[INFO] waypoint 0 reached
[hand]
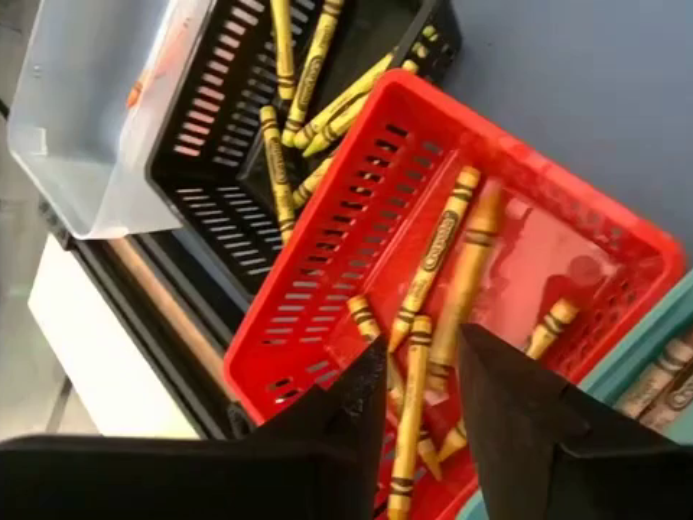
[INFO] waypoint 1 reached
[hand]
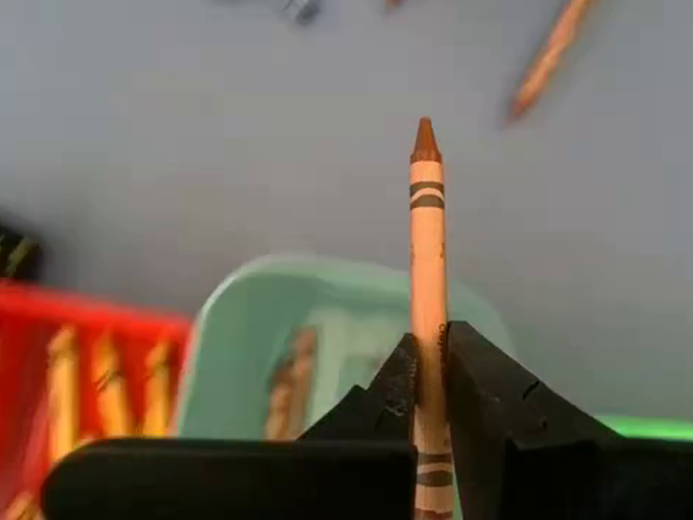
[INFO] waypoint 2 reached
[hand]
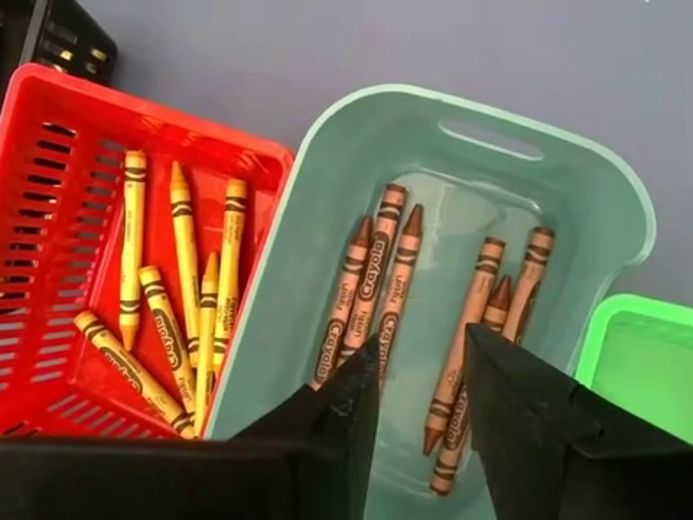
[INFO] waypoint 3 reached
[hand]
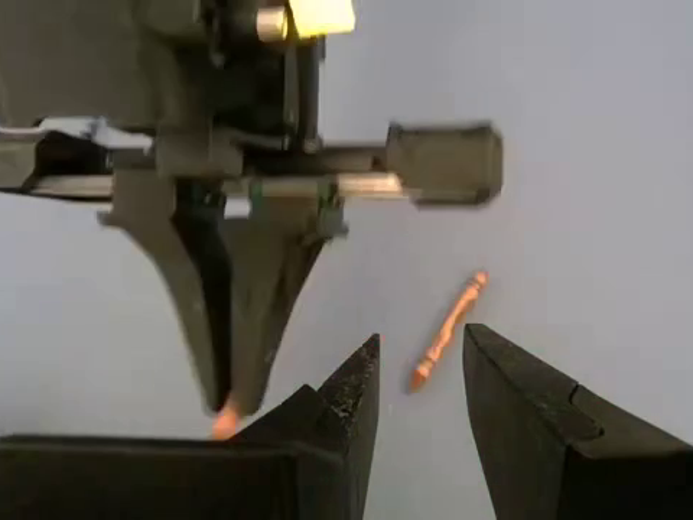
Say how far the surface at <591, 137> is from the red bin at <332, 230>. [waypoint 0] It's about 10.7 cm.
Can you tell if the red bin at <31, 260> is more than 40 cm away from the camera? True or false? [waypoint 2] False.
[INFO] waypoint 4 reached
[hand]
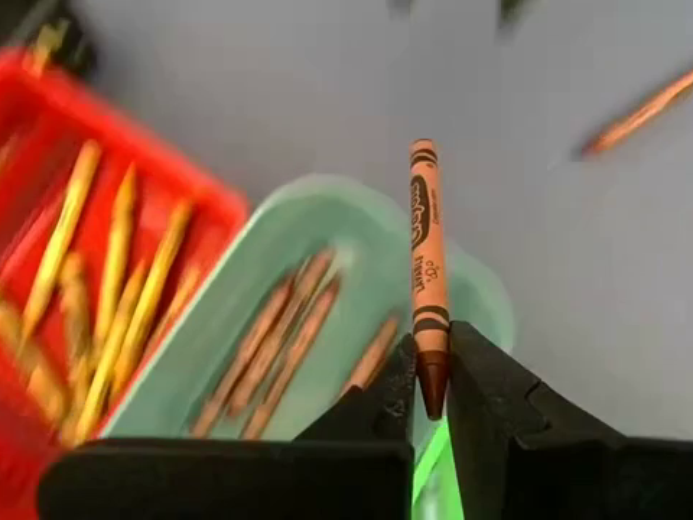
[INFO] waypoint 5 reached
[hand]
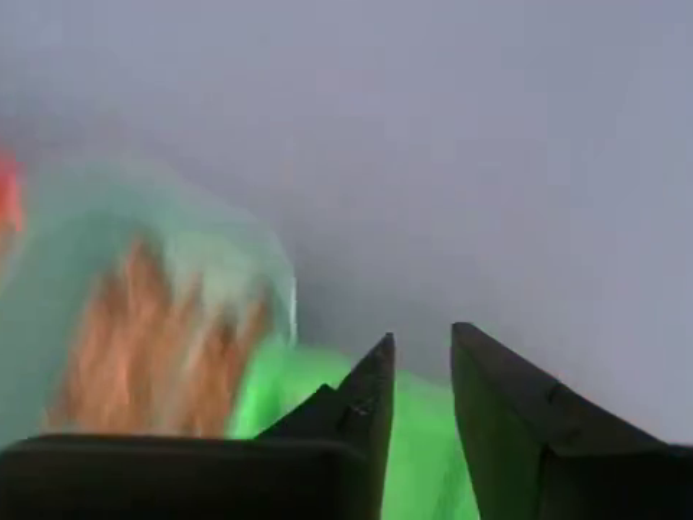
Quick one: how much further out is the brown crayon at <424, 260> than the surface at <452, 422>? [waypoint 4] 2.5 cm more distance.
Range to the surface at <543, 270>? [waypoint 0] Looks like 18.3 cm.
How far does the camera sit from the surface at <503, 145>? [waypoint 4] It's roughly 22.4 cm from the lens.
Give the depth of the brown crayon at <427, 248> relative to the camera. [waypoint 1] It's roughly 10.1 cm from the lens.
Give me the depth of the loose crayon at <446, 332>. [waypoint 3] I'd say 28.0 cm.
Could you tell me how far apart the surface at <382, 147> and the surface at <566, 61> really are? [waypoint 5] roughly 10.6 cm
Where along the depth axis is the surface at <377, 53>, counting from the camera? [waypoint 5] Close to 22.9 cm.
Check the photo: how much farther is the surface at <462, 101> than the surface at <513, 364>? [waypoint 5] It's 15.1 cm deeper.
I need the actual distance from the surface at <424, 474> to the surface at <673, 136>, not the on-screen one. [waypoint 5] Estimated: 21.7 cm.
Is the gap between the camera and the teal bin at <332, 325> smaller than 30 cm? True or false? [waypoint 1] True.
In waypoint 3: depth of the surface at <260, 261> 15.4 cm, roughly.
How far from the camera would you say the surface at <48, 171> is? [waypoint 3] I'd estimate 16.6 cm.
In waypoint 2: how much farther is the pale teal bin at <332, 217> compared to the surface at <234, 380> By about 2.5 cm.
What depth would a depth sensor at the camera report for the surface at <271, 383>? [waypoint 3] Its depth is about 28.2 cm.
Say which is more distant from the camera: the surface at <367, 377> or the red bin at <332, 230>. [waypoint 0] the red bin at <332, 230>
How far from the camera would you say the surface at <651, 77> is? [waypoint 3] The depth is 37.8 cm.
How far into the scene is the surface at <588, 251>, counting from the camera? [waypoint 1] Around 19.6 cm.
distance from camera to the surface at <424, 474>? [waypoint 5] I'd say 22.7 cm.
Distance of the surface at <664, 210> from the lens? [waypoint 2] 17.1 cm.
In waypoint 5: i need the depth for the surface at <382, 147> Depth: 22.9 cm.
